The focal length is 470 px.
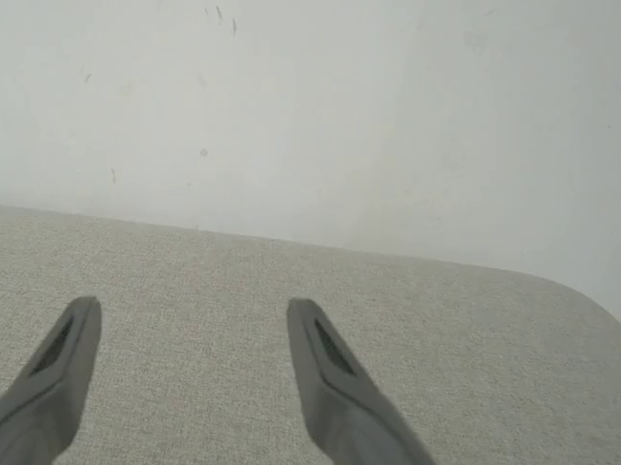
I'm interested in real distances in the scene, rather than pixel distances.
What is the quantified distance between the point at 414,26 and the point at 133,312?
0.43 meters

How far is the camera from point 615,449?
13.48 inches

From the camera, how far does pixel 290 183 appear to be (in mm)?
639

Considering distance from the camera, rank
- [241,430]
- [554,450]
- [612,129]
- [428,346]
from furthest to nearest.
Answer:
[612,129], [428,346], [554,450], [241,430]

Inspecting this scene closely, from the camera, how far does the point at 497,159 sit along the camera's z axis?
64.0cm

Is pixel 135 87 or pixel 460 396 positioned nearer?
pixel 460 396

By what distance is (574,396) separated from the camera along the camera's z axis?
1.246 feet

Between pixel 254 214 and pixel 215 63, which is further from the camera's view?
pixel 254 214

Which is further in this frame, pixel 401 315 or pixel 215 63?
pixel 215 63

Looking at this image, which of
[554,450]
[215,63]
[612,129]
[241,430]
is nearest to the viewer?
[241,430]

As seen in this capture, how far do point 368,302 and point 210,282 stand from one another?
137mm

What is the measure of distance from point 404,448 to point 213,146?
57.1 cm

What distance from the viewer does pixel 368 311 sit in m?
0.41

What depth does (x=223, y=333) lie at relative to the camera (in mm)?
338

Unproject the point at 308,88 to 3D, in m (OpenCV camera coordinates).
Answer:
(-0.005, -0.171, 0.580)

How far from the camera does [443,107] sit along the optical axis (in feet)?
1.98

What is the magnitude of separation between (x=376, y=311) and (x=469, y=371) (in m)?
0.08

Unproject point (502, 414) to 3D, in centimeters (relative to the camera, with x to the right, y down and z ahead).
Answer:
(12.3, 12.0, 34.0)

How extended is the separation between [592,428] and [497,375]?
63mm

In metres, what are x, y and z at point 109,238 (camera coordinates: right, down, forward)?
(-0.197, 0.006, 0.436)

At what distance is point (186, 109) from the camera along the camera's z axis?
1.906 ft

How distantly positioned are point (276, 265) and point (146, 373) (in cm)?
19.3

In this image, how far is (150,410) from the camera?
26.3 centimetres
